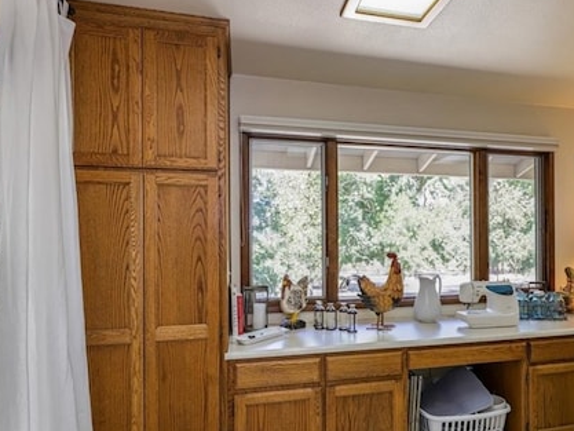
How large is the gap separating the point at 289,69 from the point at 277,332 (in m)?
1.69

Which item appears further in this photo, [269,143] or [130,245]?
[269,143]

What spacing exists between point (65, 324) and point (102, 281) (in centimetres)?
32

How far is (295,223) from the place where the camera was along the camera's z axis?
2926mm

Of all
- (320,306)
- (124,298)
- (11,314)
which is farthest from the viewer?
(320,306)

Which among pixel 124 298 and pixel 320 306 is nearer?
pixel 124 298

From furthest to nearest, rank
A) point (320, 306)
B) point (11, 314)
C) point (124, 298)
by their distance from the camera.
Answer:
point (320, 306) → point (124, 298) → point (11, 314)

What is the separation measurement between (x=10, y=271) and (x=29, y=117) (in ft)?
1.89

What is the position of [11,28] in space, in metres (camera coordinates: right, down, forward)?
(-0.97, -0.67, 1.65)

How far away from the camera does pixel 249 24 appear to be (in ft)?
7.28

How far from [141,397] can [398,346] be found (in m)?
1.36

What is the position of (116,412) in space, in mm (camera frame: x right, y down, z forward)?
(-810, 959, 2072)

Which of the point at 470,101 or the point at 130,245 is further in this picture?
the point at 470,101

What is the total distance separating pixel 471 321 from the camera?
2.43 m

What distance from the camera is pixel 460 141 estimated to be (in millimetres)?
3000

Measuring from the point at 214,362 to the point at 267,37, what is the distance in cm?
178

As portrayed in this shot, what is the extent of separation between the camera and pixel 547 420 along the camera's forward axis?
2346 mm

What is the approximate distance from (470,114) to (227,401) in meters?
2.65

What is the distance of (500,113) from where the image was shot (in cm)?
311

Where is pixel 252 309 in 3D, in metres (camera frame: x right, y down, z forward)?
(-0.20, 0.59, 2.58)

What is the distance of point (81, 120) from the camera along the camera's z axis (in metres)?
2.13

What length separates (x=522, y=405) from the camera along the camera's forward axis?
2.35 metres

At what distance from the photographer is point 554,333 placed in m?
2.34
